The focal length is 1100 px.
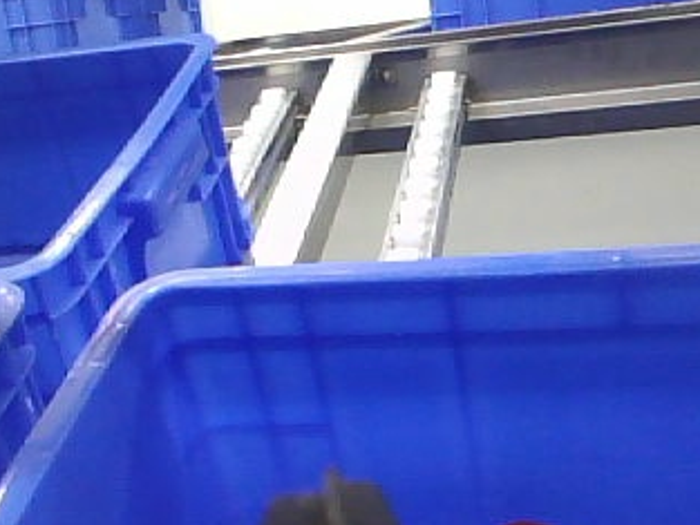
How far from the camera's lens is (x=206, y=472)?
52.2cm

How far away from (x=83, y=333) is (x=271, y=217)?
322 mm

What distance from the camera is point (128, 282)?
60.8 cm

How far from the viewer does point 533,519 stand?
51.9 centimetres

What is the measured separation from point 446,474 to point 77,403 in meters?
0.18

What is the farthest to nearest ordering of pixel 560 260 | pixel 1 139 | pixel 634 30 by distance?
pixel 634 30, pixel 1 139, pixel 560 260

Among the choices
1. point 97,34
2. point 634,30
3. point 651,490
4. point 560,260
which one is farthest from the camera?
point 97,34

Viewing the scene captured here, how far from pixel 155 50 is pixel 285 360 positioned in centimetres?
36.5

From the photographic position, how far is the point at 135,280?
0.61 meters

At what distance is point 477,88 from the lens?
1.12 m

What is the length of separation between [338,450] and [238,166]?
0.50 m

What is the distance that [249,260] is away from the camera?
0.80 m

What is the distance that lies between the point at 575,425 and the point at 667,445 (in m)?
0.04

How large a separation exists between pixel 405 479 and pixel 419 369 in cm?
6.6

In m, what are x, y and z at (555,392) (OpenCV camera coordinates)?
(0.088, 0.056, 0.478)

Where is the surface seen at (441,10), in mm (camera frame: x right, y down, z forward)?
(122, -336, 1478)

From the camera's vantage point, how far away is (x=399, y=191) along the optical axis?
892 millimetres

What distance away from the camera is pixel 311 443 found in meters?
0.52

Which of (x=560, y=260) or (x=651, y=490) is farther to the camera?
(x=651, y=490)

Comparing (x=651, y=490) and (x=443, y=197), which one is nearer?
(x=651, y=490)

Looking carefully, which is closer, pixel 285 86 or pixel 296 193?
pixel 296 193

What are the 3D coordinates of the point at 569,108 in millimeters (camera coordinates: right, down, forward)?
(214, -151, 1093)

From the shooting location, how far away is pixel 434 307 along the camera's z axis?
464 mm
